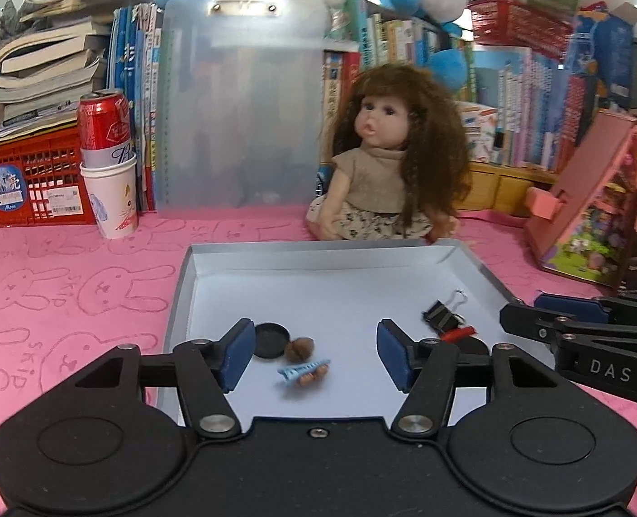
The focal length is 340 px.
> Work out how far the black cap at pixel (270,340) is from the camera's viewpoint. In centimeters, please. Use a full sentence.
The black cap at pixel (270,340) is at a depth of 25.7 centimetres.
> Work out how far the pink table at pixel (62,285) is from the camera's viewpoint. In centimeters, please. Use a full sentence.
The pink table at pixel (62,285) is at a depth of 28.6 centimetres.
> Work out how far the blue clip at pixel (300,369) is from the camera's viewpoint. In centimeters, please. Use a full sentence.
The blue clip at pixel (300,369) is at a depth of 22.7 centimetres.
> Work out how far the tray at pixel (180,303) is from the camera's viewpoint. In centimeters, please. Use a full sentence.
The tray at pixel (180,303) is at a depth of 25.5 centimetres.
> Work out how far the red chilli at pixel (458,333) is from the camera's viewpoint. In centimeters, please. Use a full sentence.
The red chilli at pixel (458,333) is at a depth of 27.2 centimetres.
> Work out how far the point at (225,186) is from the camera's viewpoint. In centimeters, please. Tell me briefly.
The point at (225,186) is at a depth of 45.2 centimetres.
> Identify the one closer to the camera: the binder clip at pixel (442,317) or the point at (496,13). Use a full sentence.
Checking the binder clip at pixel (442,317) against the point at (496,13), the one with less depth is the binder clip at pixel (442,317).
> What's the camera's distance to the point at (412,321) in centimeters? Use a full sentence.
From the lens, the point at (412,321) is about 29.9 centimetres away.
